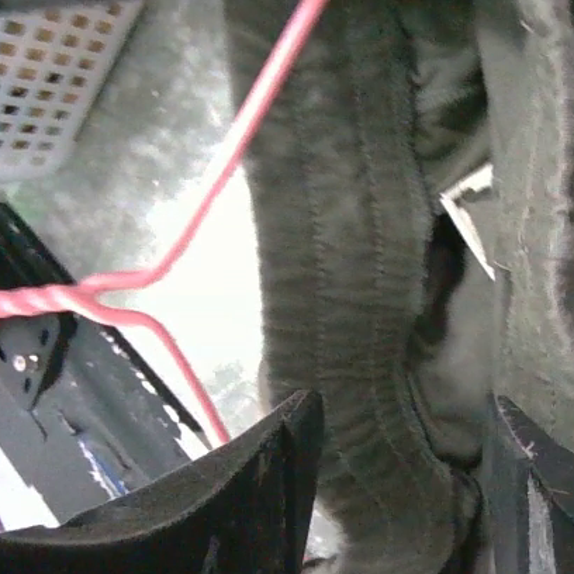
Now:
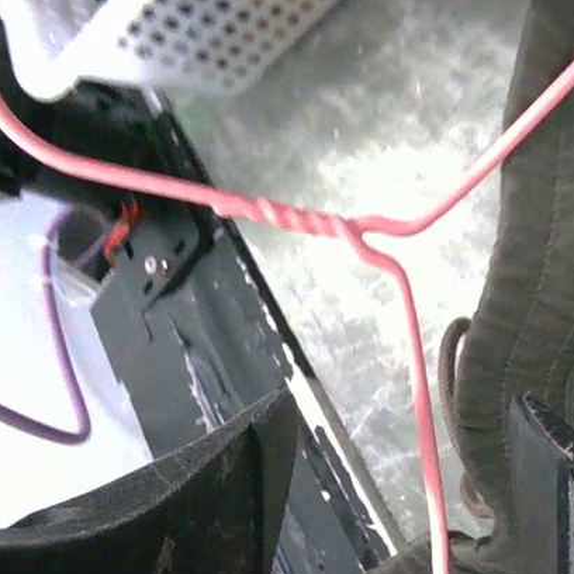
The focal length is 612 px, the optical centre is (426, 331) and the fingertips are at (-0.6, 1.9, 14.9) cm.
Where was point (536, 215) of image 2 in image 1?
[294, 214]
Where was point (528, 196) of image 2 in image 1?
[279, 197]
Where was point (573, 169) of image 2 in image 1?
[322, 161]
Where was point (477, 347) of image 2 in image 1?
[275, 359]
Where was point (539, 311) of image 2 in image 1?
[330, 307]
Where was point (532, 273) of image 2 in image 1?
[308, 271]
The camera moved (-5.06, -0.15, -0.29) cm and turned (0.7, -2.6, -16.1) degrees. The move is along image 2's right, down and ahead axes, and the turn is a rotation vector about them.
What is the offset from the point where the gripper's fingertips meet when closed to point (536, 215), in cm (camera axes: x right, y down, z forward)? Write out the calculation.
Match in image 1: (294, 214)
Lens distortion: small
Without the rotation = (294, 214) rotated by (-0.7, 2.6, 16.1) degrees = (359, 195)
Shift in x = 359 - 536 = -177 px
Pixels from centre = 359 - 426 = -67 px
Depth = (focal length * move right - pixels from centre * move ahead) / shift = (612 * (-5.06) - (-67) * (-0.29)) / (-177) = (-3096.72 - 19.43) / (-177) = -3116.15 / (-177) = 17.6 cm
Right of the camera = (x - centre x) * depth / focal length = (536 - 426) * 17.6 / 612 = 3.2 cm
Down from the camera = (y - centre y) * depth / focal length = (215 - 331) * 17.6 / 612 = -3.3 cm
From the fingertips = (right, down, depth) - fingertips = (3.2, -3.3, 17.6) - (-0.6, 1.9, 14.9) = (3.8, -5.2, 2.7) cm
Between the fingers? no
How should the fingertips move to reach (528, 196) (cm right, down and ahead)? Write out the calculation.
Match in image 1: (279, 197)
Lens distortion: small
Without the rotation = (279, 197) rotated by (-0.7, 2.6, 16.1) degrees = (349, 175)
Shift in x = 349 - 528 = -179 px
Pixels from centre = 349 - 426 = -77 px
Depth = (focal length * move right - pixels from centre * move ahead) / shift = (612 * (-5.06) - (-77) * (-0.29)) / (-179) = (-3096.72 - 22.33) / (-179) = -3119.05 / (-179) = 17.4 cm
Right of the camera = (x - centre x) * depth / focal length = (528 - 426) * 17.4 / 612 = 2.9 cm
Down from the camera = (y - centre y) * depth / focal length = (196 - 331) * 17.4 / 612 = -3.8 cm
From the fingertips = (right, down, depth) - fingertips = (2.9, -3.8, 17.4) - (-0.6, 1.9, 14.9) = (3.5, -5.7, 2.5) cm
Between the fingers? no
